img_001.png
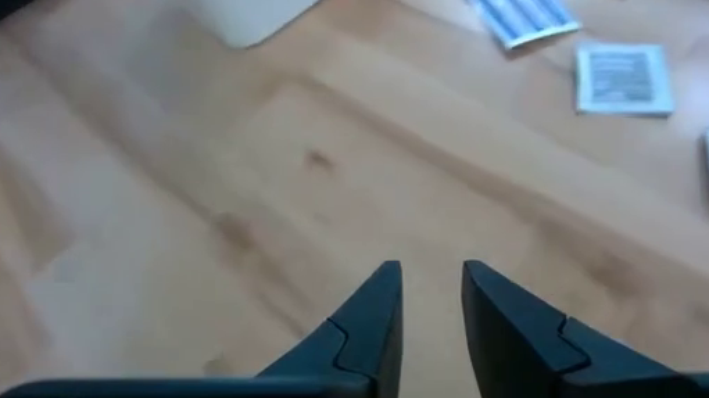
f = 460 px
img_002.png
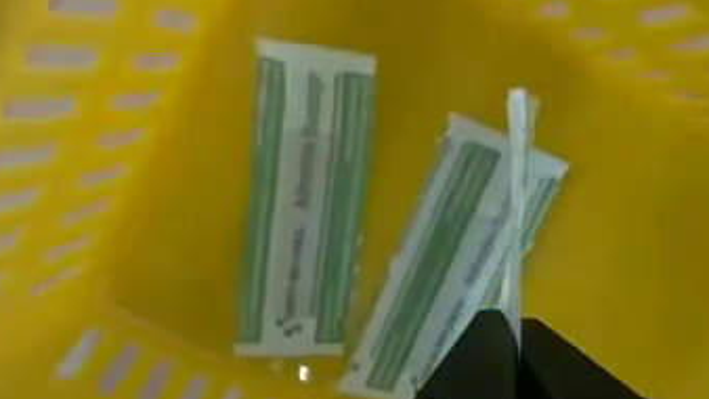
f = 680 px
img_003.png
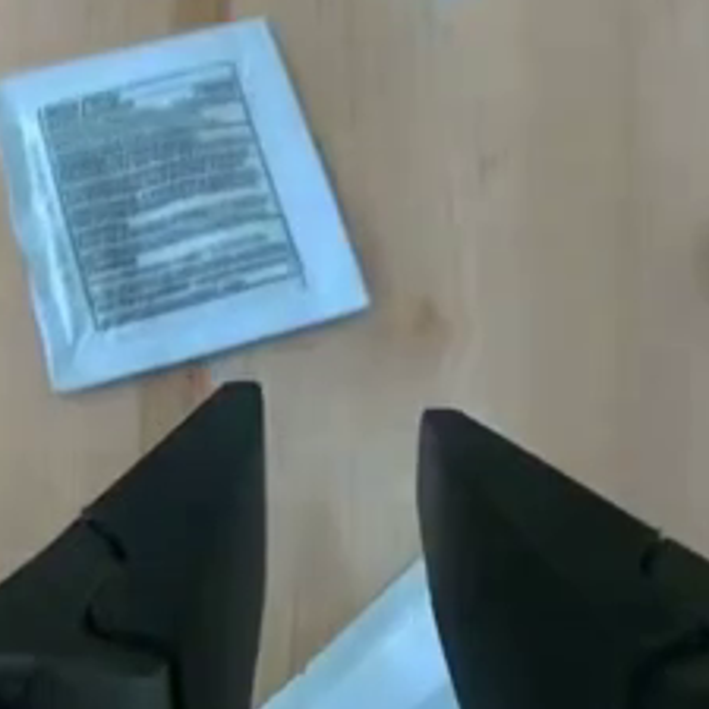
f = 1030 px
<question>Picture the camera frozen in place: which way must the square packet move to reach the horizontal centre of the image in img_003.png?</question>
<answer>Right.</answer>
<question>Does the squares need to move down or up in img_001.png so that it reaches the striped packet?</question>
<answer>Up.</answer>
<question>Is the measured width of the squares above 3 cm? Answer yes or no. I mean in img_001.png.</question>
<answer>Yes.</answer>
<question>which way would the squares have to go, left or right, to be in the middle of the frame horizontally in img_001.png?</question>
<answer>Left.</answer>
